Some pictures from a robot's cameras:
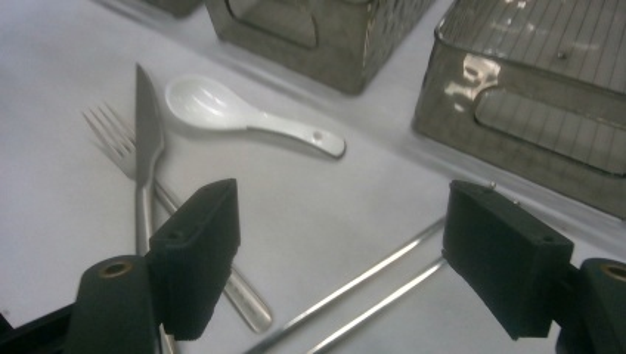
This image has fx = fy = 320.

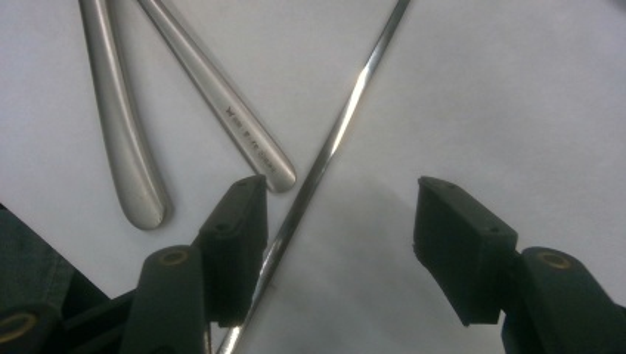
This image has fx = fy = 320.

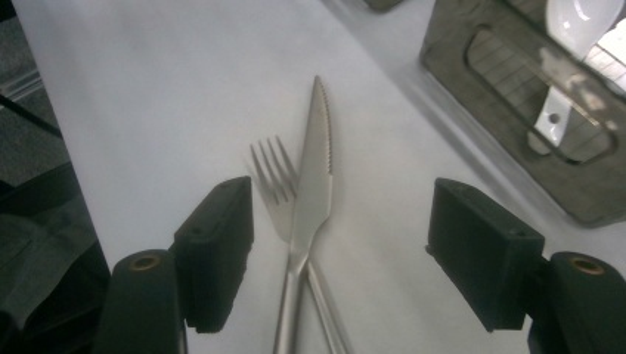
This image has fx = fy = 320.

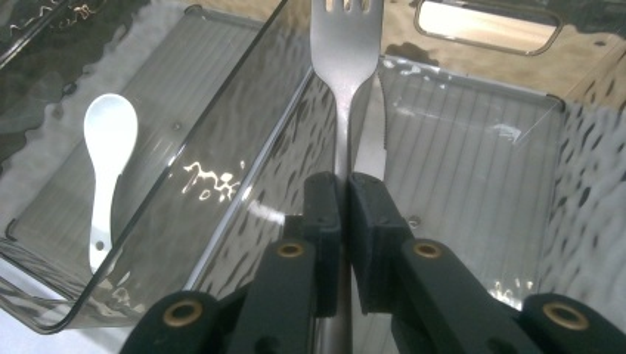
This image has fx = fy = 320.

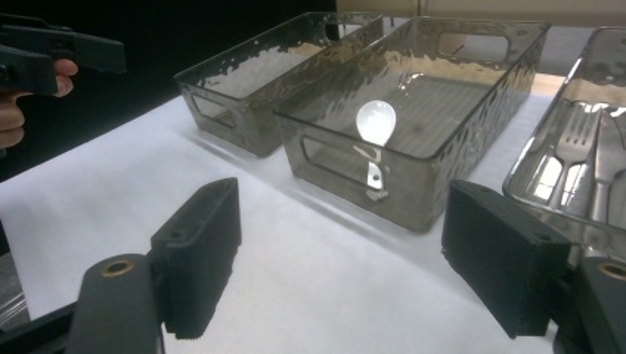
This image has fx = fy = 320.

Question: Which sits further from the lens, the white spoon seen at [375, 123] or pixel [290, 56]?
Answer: pixel [290, 56]

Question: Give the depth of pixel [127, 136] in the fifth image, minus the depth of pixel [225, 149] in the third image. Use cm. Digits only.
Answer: 25.7

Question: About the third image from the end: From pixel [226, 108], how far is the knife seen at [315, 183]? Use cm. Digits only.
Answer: 8.8

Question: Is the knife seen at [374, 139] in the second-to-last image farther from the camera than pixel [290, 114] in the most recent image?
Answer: no

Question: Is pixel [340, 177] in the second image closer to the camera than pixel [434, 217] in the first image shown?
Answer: yes

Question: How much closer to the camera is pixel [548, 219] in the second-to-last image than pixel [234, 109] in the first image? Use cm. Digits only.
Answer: 4.9

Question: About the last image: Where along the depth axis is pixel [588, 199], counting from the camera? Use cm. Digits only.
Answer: 24.5

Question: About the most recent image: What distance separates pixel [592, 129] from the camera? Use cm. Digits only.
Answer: 30.4

